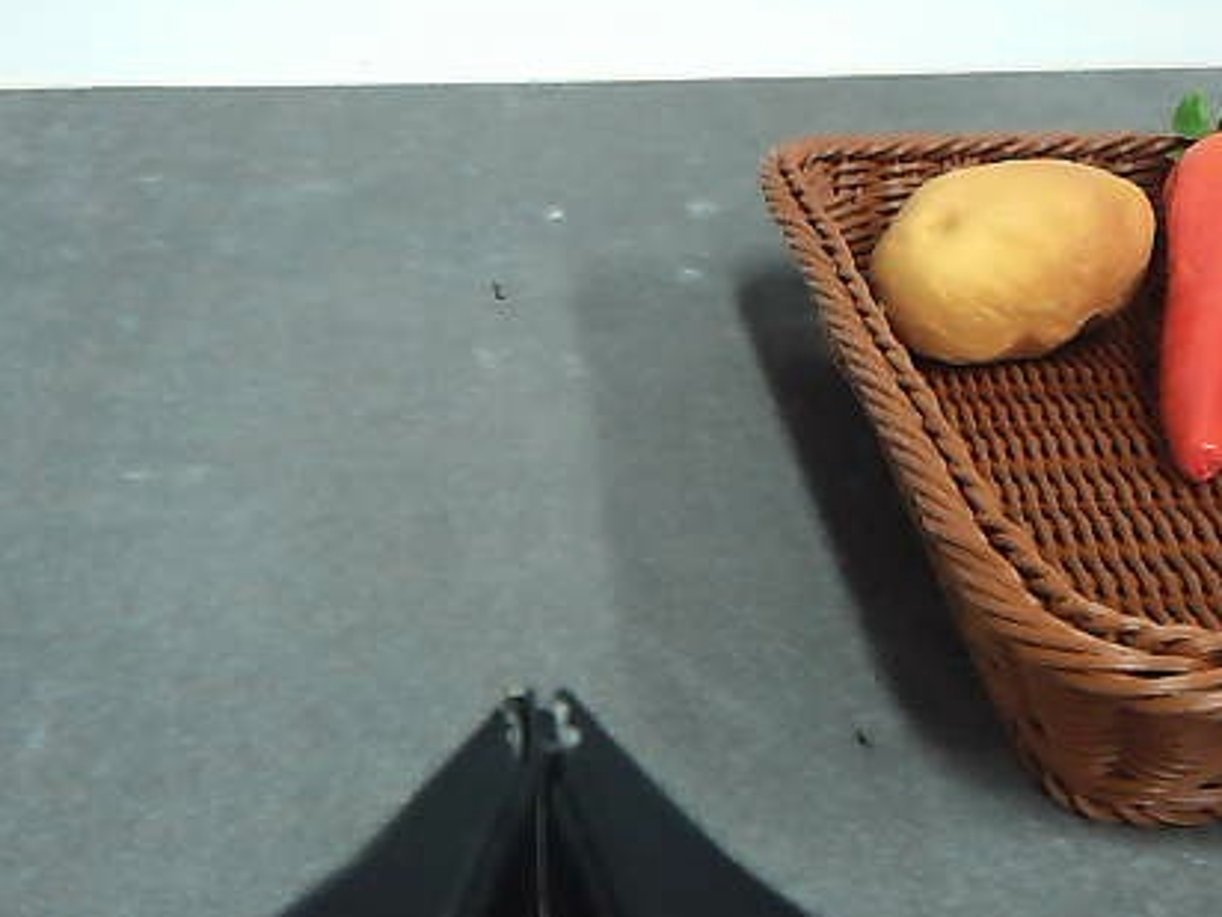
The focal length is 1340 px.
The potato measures 8.4 centimeters across.
